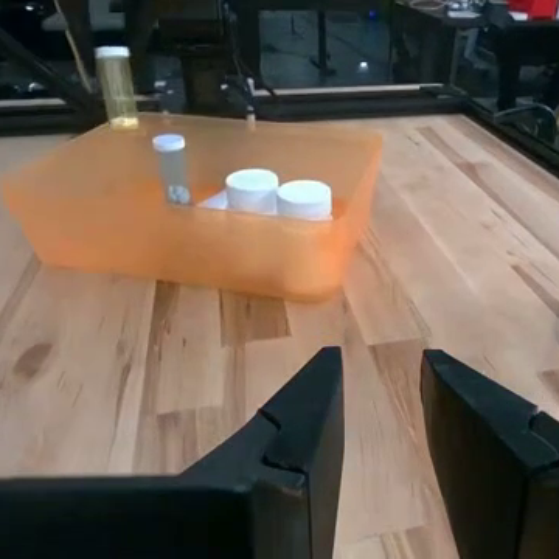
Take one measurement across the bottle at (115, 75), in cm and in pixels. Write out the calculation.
Real size ≈ 7.0 cm
Edge pixels: (111, 47), (123, 128)
Apparent size = √((123 − 111)² + (128 − 47)²) = 82 px
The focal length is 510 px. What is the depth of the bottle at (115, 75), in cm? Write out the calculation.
Depth = focal length × real size ÷ apparent size = 510 × 7.0 ÷ 82 = 43.5 cm
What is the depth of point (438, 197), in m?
0.495
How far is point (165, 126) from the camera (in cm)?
48.8
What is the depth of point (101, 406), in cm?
26.6
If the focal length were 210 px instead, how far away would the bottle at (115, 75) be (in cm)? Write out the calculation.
Depth = focal length × real size ÷ apparent size = 210 × 7.0 ÷ 82 = 17.9 cm
